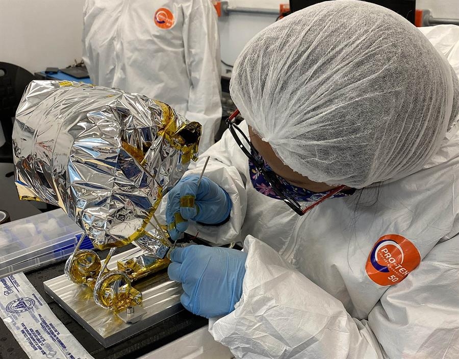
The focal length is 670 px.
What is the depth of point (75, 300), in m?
0.812
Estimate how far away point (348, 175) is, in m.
0.751
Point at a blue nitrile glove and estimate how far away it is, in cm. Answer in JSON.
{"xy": [208, 278], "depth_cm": 82.0}
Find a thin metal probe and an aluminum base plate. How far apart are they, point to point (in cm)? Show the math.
Thin metal probe: at (198, 186), depth ≈ 96.0 cm
Aluminum base plate: at (106, 318), depth ≈ 78.1 cm
Gap in the image plane ≈ 18.2 cm
Depth gap = 96.0 - 78.1 = 17.9 cm
Total distance = √(gap in the image plane² + depth gap²) = √(18.2² + 17.9²) = 25.5 cm
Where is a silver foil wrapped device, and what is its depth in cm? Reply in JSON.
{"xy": [101, 157], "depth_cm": 70.2}
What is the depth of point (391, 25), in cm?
71.6
